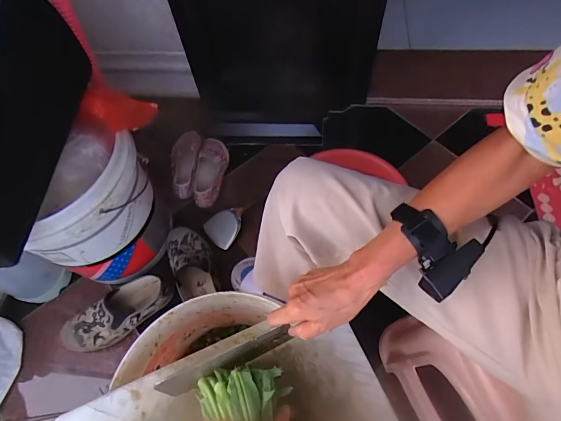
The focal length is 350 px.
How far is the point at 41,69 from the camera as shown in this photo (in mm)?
593

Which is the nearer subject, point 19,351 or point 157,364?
point 157,364

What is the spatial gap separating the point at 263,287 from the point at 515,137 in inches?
19.01

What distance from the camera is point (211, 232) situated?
36.28 inches

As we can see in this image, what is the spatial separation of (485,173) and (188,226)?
0.74 metres

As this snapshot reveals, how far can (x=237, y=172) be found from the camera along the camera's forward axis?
1.07 meters

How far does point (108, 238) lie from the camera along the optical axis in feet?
2.24

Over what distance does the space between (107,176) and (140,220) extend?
0.15 meters

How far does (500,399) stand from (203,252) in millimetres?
632

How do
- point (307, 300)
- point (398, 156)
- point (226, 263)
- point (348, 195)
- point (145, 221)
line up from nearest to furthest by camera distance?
point (307, 300)
point (348, 195)
point (145, 221)
point (226, 263)
point (398, 156)

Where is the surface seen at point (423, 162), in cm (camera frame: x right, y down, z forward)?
(41.5, -14.0, 101.6)

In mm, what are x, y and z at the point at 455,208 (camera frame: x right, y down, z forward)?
(174, -2, 347)

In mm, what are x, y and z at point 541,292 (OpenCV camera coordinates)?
(279, 88, 373)

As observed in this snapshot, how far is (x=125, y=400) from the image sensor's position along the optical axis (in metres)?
0.45

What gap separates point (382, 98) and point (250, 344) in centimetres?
90.8

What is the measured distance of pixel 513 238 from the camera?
15.85 inches

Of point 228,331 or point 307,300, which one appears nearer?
point 307,300

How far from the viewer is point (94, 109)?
666 millimetres

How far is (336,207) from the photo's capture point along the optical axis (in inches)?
16.79

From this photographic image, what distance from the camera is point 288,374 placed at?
454mm

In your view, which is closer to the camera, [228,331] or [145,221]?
[228,331]

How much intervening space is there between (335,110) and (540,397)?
89.8 cm

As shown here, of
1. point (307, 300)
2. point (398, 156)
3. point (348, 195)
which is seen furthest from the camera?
point (398, 156)
